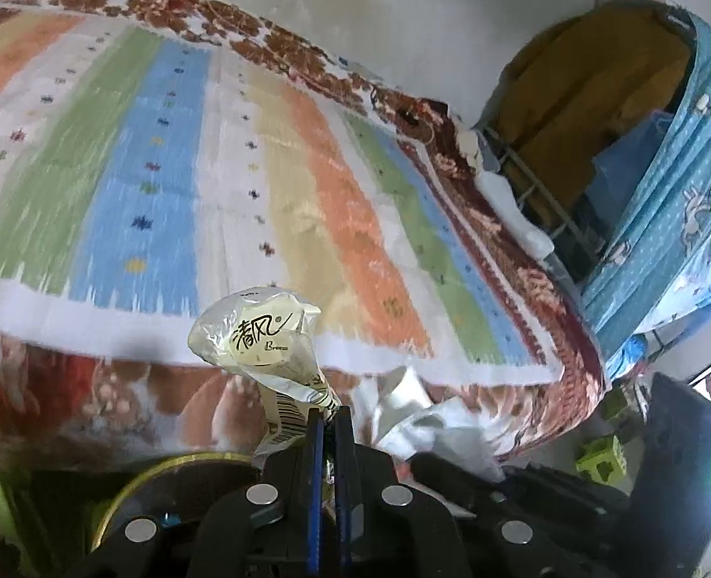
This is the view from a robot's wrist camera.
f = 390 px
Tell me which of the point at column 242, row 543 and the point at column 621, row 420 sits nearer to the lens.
The point at column 242, row 543
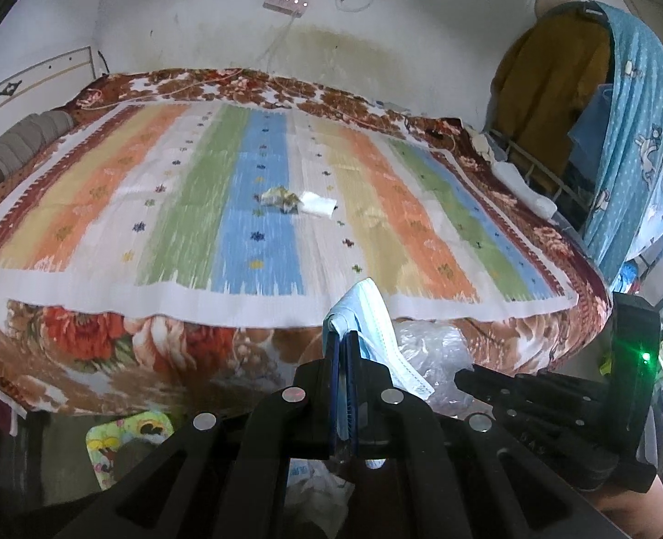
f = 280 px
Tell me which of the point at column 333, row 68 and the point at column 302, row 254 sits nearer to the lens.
The point at column 302, row 254
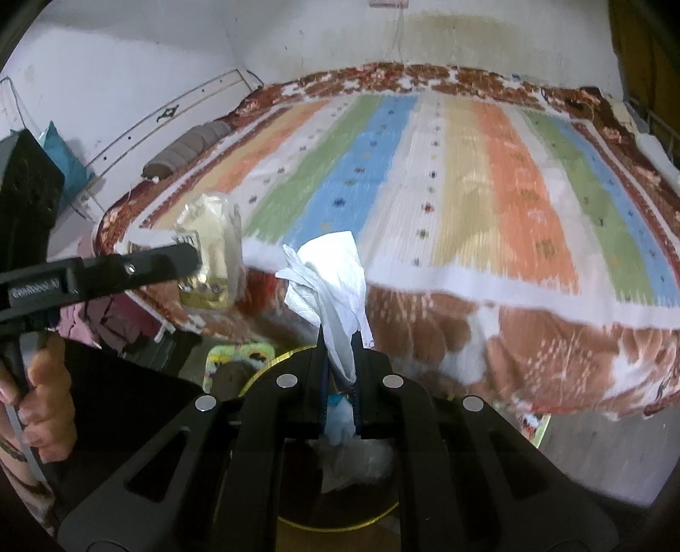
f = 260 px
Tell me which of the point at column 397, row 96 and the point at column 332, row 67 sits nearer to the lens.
The point at column 397, row 96
